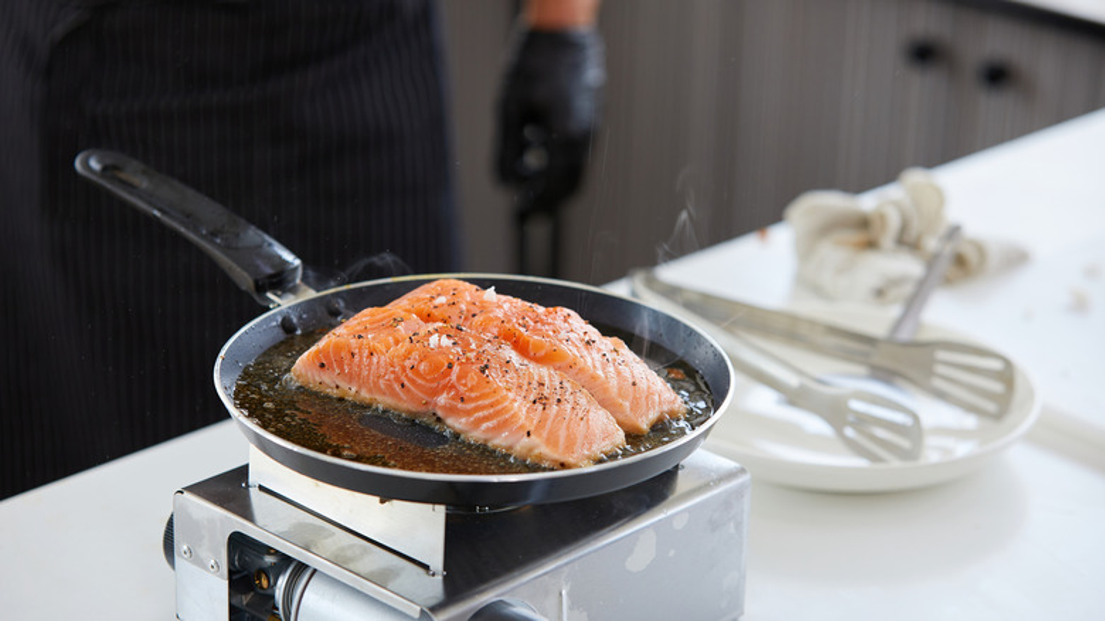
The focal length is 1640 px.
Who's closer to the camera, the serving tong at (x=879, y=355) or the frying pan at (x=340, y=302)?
The frying pan
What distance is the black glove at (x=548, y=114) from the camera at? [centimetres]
Around 163.1 cm
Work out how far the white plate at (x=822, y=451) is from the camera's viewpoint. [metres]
Around 0.965 m
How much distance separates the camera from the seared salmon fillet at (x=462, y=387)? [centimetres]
Around 76.6 cm
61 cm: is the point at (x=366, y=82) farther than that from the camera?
Yes
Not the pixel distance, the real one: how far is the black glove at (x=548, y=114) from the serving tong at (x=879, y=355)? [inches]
Around 26.3 in
